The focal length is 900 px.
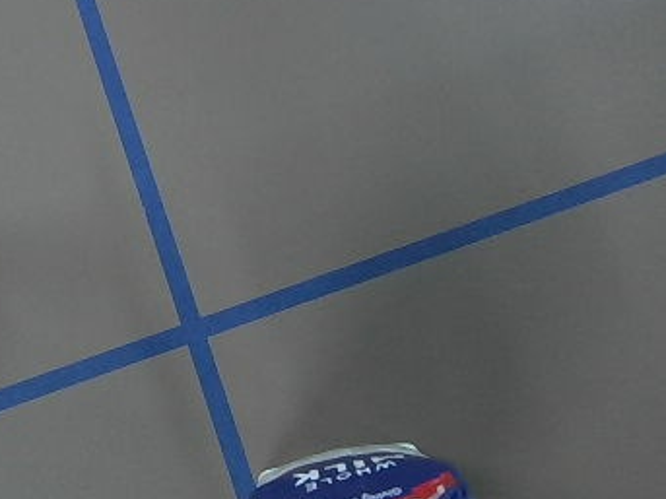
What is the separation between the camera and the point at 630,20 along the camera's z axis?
0.465 meters

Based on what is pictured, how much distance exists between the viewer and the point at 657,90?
0.459 metres

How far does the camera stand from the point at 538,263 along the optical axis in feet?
1.446

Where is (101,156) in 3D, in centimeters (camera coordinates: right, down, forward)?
(-11.6, -4.7, 44.4)

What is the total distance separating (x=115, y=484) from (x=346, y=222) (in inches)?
6.44

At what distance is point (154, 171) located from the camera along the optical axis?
44.4 cm

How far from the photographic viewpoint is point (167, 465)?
0.418 metres

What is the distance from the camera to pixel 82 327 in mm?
428

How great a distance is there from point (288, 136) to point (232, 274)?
0.075 m

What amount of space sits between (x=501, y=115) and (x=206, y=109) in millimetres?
147

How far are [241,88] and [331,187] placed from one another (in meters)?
0.069

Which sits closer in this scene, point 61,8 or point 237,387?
point 237,387

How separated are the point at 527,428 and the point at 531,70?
17.4 centimetres

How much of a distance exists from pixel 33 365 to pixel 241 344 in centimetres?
10.0

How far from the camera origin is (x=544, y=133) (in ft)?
1.487

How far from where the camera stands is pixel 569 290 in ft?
1.439

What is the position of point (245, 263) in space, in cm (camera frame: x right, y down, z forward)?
(-4.2, 0.7, 43.6)

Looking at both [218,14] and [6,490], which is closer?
[6,490]

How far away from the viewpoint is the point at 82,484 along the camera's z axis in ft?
1.362

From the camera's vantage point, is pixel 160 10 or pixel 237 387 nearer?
pixel 237 387

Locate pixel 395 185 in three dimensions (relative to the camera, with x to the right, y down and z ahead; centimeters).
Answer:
(3.0, -3.2, 44.6)
